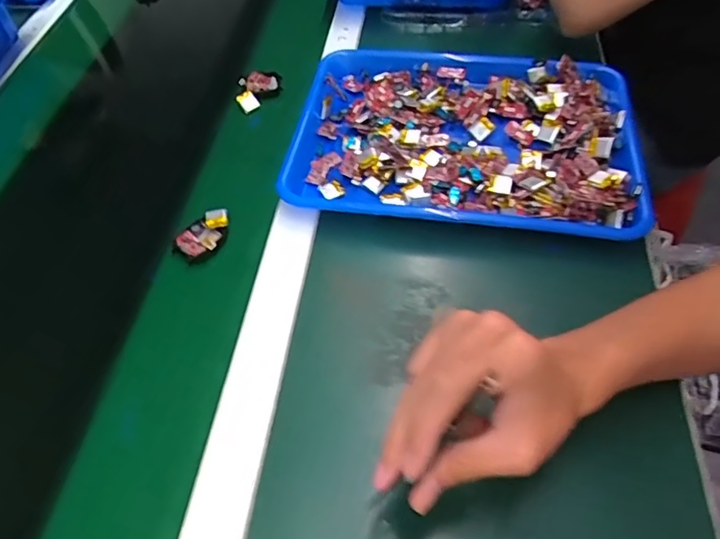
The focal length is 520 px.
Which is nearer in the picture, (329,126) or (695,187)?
(329,126)

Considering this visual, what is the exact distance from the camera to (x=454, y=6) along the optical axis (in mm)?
671

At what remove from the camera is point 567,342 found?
0.35m

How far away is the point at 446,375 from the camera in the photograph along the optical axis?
0.859 ft

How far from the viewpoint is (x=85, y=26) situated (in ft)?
7.18

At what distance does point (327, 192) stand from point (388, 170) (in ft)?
0.20

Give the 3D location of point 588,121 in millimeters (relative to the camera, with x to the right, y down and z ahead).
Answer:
(223, -144, 511)

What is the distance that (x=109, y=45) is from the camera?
2263 mm

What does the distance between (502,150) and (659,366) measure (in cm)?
26.0

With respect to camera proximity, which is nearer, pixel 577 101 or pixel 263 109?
pixel 577 101

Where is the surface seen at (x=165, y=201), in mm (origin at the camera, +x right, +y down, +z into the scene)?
(-474, -165, 1276)

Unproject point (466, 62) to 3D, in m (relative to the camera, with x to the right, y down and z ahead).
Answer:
(0.118, -0.230, 0.583)

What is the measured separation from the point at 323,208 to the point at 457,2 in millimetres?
380

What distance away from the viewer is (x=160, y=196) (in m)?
1.27

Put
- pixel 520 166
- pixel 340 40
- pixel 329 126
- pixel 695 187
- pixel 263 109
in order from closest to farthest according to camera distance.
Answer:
1. pixel 520 166
2. pixel 329 126
3. pixel 263 109
4. pixel 340 40
5. pixel 695 187

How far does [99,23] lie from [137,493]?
2.30 metres

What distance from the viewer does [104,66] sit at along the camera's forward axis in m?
2.34

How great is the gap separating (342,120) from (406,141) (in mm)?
77

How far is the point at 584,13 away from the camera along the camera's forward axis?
26.00 inches

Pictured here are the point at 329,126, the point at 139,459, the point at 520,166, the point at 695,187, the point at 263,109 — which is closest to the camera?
the point at 139,459

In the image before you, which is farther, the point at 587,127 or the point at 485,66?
the point at 485,66

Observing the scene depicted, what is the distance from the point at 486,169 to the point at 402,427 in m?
0.30

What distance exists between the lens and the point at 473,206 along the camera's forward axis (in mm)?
478
